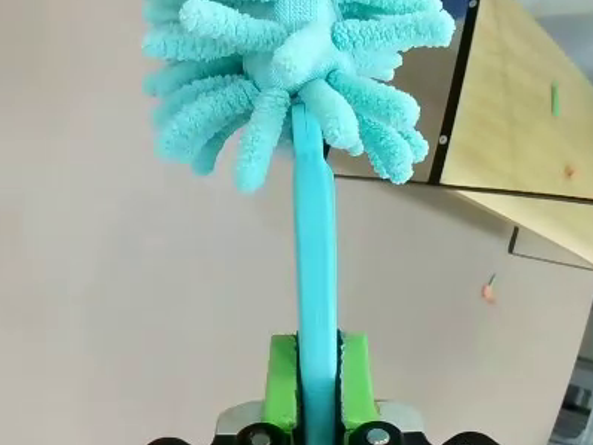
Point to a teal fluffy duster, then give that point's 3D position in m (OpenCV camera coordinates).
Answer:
[285, 3], at (-0.002, -0.051, 0.119)

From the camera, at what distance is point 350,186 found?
0.579 meters

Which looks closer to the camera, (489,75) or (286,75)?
(286,75)

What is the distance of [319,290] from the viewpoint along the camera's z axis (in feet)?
0.418

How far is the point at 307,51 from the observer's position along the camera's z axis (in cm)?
12.0

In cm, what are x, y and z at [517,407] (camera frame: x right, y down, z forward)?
(40.1, 33.4, 88.4)

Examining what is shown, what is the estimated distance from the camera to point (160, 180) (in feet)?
1.488

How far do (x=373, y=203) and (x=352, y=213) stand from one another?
33 millimetres

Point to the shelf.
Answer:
[553,107]

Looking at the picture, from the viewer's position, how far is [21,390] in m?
0.401

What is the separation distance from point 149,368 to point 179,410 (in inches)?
2.24

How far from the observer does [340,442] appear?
4.64 inches

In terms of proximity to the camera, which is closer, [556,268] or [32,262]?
[32,262]

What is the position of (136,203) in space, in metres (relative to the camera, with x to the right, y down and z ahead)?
(-0.136, -0.016, 0.444)

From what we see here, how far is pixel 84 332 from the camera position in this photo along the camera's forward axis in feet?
1.410

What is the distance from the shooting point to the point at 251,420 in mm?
115

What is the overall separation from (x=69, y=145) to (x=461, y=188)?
320 millimetres

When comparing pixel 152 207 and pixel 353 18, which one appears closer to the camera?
pixel 353 18

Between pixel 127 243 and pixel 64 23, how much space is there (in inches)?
7.53
